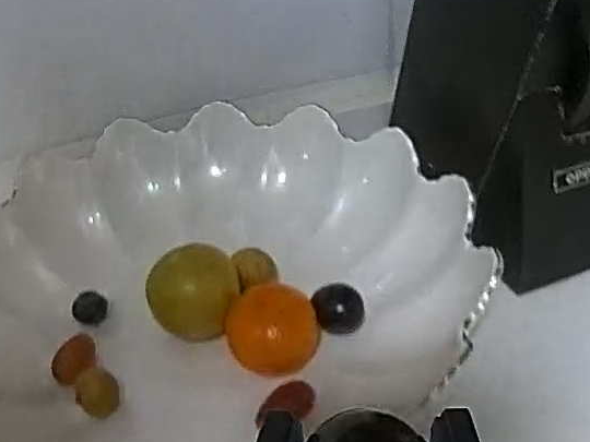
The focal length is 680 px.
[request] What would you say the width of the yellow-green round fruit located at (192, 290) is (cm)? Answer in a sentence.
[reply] The span of the yellow-green round fruit located at (192, 290) from edge to edge is 4.4 centimeters.
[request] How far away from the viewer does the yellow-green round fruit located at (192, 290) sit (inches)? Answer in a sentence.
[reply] From the viewpoint of this photo, the yellow-green round fruit located at (192, 290) is 12.5 inches away.
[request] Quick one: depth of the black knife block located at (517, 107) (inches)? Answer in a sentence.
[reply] The camera sees the black knife block located at (517, 107) at a depth of 12.6 inches.
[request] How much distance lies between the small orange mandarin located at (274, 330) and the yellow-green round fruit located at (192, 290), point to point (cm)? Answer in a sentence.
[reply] In the real scene, the small orange mandarin located at (274, 330) and the yellow-green round fruit located at (192, 290) are separated by 4.6 centimeters, point to point.
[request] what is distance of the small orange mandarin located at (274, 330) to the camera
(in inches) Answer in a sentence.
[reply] From where the picture was taken, the small orange mandarin located at (274, 330) is about 12.1 inches away.
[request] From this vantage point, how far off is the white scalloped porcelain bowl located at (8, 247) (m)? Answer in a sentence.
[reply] Relative to the camera, the white scalloped porcelain bowl located at (8, 247) sits at a depth of 0.345 meters.
